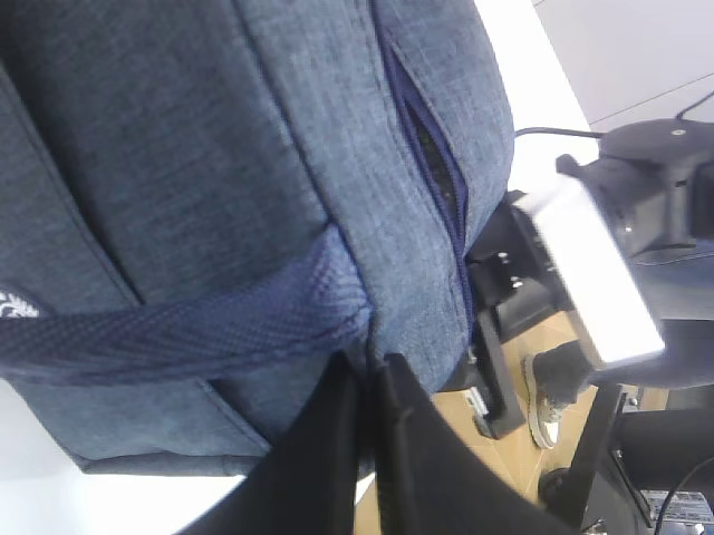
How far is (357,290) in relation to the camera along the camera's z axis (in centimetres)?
10.5

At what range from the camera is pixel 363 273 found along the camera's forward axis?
0.106m

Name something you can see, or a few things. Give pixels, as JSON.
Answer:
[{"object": "shoe", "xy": [549, 416]}, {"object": "handle", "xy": [166, 330]}]

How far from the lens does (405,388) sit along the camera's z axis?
9.8cm

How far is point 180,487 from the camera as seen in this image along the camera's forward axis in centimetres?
25.3

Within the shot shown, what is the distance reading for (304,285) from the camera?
104mm

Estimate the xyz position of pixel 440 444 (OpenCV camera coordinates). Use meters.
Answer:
(0.012, 0.029, 0.082)

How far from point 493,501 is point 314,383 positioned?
60 mm

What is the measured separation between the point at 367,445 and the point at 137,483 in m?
0.175

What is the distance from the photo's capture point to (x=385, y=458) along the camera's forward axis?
0.090m

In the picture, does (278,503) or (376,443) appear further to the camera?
(376,443)

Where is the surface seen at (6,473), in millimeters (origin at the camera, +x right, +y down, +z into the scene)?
(-133, 85, 209)

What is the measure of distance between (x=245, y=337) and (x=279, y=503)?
0.044 meters

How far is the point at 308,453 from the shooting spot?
7.9 centimetres

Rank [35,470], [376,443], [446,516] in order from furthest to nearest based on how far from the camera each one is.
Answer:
1. [35,470]
2. [376,443]
3. [446,516]

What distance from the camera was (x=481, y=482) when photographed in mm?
72

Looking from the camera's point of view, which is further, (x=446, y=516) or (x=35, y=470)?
(x=35, y=470)
